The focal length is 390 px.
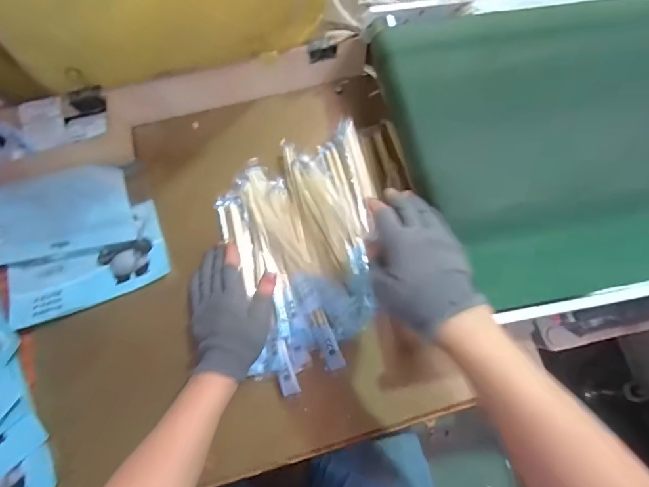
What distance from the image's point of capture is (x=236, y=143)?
0.586 metres

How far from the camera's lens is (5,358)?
0.438 m

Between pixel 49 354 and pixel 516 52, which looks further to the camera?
pixel 516 52

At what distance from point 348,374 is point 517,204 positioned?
36.9cm

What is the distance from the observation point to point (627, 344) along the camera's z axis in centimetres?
84.7

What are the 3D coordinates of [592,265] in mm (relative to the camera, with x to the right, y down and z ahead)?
(345, 28, 496)

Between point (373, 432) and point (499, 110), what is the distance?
0.503 metres

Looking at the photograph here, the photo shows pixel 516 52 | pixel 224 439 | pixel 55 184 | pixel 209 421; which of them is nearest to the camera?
pixel 209 421

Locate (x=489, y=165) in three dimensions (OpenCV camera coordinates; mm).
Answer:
(264, -125, 619)

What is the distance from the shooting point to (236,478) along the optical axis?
42.8cm

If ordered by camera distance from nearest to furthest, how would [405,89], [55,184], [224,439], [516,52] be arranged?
[224,439] < [55,184] < [516,52] < [405,89]

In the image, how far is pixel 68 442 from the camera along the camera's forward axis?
441mm

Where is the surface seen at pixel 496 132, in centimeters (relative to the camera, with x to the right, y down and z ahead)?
(27.1, -17.5, 60.9)

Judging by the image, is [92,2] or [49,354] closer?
[92,2]

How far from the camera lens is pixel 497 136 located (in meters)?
0.610

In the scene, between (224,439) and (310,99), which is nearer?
(224,439)

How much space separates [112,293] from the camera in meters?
0.487

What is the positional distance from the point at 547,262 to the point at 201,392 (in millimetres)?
482

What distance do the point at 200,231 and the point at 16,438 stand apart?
0.308 metres

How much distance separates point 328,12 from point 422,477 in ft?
2.842

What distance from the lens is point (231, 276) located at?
0.461 meters

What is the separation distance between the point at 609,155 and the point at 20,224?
76.9 cm

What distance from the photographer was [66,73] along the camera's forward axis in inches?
19.52
